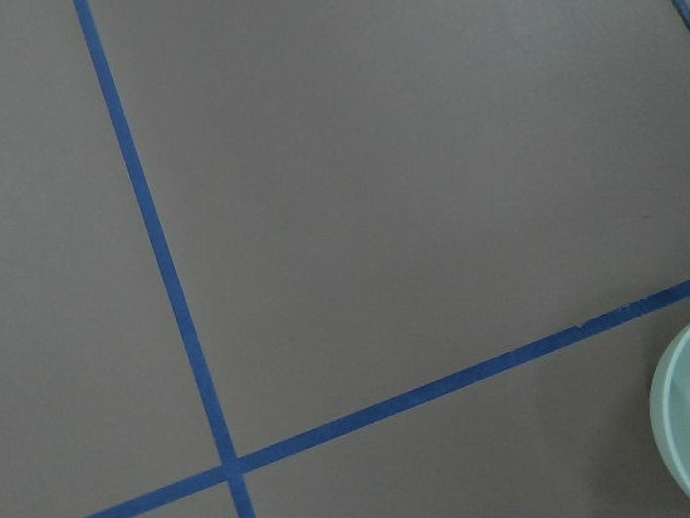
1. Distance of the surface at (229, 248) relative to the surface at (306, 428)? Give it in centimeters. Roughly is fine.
13
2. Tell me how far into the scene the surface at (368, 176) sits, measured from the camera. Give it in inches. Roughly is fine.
15
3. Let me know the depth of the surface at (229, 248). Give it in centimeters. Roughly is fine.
38
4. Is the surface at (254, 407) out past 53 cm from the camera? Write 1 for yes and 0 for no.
0
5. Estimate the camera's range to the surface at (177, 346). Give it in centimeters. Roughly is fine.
37
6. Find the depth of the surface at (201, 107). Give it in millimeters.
402
